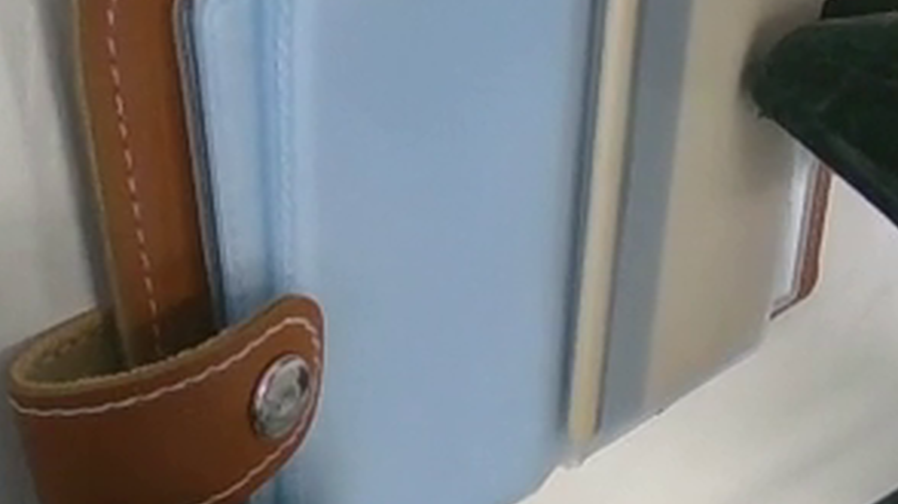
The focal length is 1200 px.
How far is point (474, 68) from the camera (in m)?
0.143
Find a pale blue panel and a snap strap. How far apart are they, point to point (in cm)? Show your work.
Pale blue panel: at (429, 245), depth ≈ 15.1 cm
Snap strap: at (169, 429), depth ≈ 12.4 cm
Offset across the image ≈ 3.8 cm
Depth offset = 15.1 − 12.4 = 2.7 cm
Distance = √(offset across the image² + depth offset²) = √(3.8² + 2.7²) = 4.7 cm
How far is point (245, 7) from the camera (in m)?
0.118
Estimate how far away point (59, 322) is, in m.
0.129
